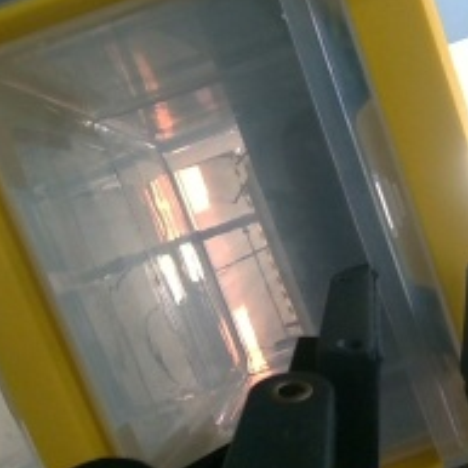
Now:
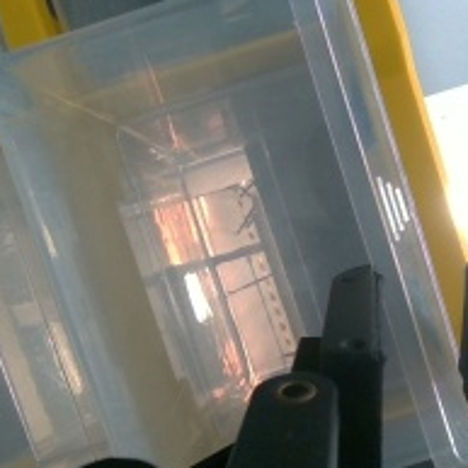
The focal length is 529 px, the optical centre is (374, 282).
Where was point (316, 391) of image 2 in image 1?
on the gripper
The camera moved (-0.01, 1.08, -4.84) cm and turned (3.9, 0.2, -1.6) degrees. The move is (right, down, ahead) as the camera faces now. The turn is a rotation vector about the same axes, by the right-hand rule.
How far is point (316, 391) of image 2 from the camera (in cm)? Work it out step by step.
In image 1: it moves with the camera, so can't triangulate
Estimated depth ~ 7.2 cm
